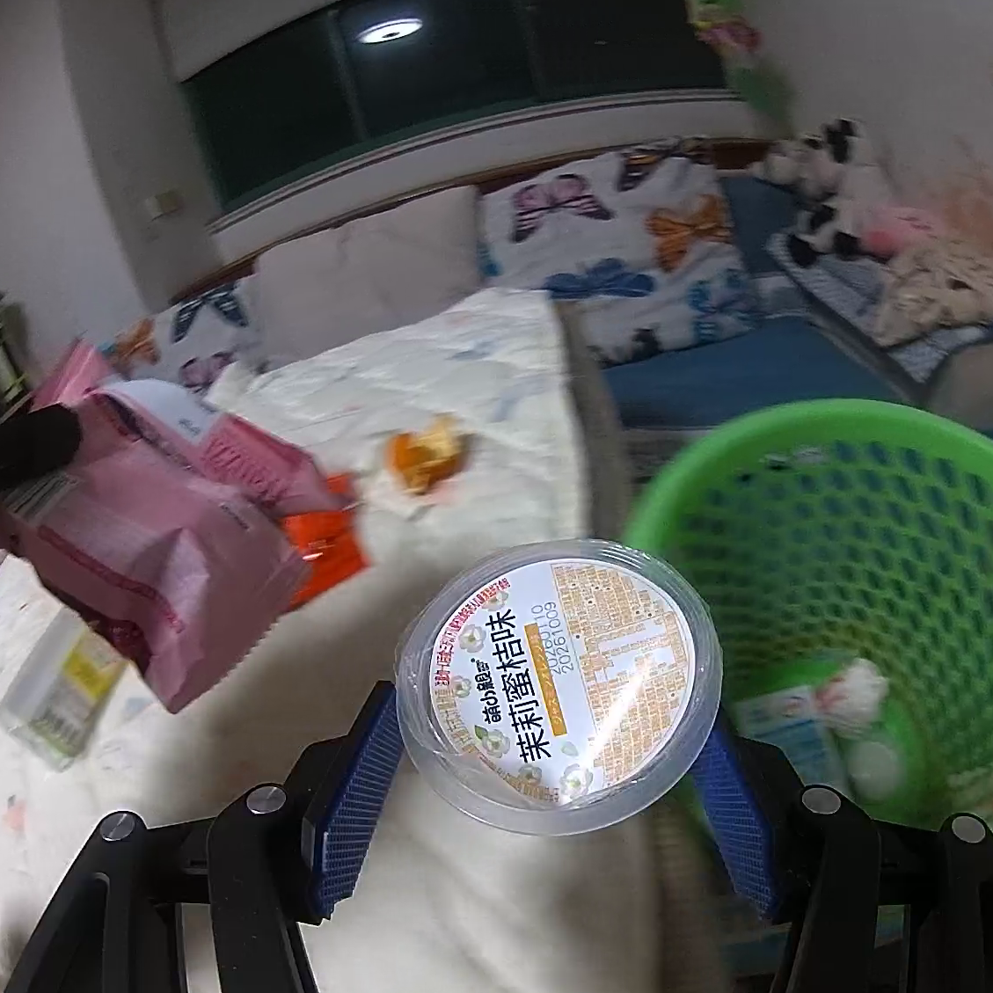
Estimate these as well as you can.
What does the printed lid @ (560, 673) measure across? Reply in plain English. My estimate is 2.7 in.
